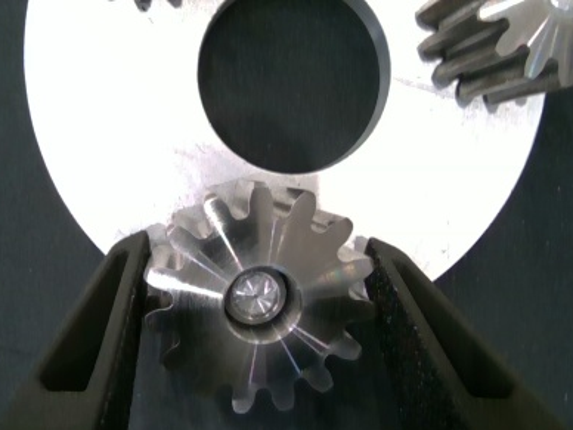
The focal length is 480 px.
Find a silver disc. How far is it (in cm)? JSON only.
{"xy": [136, 154], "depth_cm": 12.6}
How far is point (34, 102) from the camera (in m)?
0.124
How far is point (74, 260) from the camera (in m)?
0.136
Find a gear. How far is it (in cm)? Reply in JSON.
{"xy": [257, 274], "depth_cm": 10.5}
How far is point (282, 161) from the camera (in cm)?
13.5
